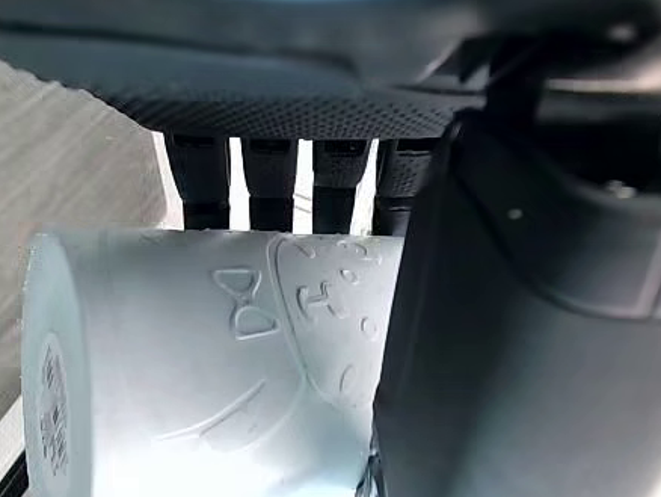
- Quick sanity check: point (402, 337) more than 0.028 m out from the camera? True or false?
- True.
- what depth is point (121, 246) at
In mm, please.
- About 79 mm.
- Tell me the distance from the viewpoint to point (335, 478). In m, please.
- About 0.082 m.
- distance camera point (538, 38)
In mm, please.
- About 48 mm.
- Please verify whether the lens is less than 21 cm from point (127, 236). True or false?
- True.
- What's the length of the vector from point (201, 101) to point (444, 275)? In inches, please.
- About 2.0 in.
